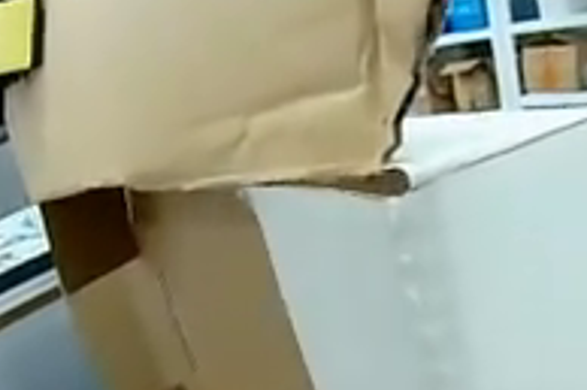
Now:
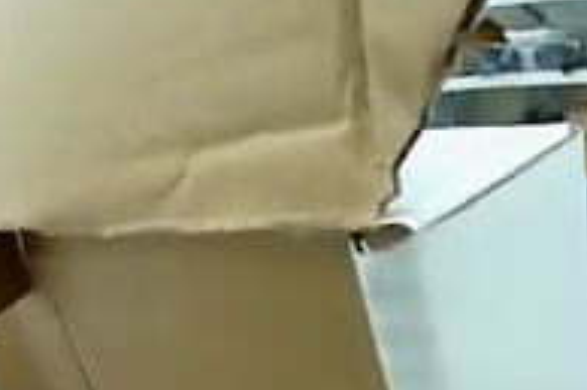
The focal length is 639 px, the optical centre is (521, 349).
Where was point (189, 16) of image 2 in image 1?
[265, 1]
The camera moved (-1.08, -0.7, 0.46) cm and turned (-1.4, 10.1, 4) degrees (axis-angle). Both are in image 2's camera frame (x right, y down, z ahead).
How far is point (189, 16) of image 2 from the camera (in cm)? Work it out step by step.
Same point in image 1: (265, 1)
Lens distortion: too large to triangulate
Depth by eye: about 5.3 cm
